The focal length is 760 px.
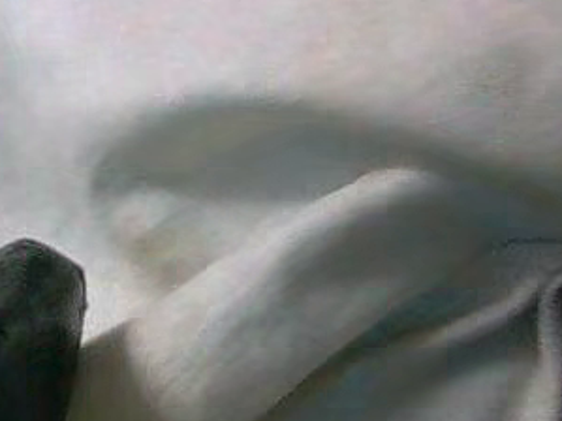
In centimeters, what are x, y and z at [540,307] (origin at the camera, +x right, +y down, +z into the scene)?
(3.0, 1.1, 8.8)

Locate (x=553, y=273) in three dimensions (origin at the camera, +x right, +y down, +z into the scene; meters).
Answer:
(0.030, 0.007, 0.086)

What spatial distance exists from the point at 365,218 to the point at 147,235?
35 millimetres

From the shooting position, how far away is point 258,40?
0.088m

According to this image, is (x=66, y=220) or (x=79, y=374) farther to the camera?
(x=66, y=220)

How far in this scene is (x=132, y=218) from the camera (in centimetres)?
10.5

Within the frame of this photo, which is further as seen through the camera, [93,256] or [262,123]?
[93,256]

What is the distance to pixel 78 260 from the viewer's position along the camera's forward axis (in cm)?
11.4

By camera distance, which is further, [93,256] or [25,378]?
[93,256]

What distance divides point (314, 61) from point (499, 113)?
0.021m

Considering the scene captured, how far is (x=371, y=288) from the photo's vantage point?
0.087m

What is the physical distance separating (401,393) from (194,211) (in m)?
0.035

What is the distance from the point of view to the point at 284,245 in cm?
8.5

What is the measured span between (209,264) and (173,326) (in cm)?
1.3

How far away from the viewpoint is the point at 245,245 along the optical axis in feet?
0.300

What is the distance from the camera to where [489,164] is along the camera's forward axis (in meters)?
0.079

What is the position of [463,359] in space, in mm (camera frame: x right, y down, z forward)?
(22, 18, 91)

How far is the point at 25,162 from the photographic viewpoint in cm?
12.3

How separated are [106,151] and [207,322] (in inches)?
1.18

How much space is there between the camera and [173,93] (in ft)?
0.304
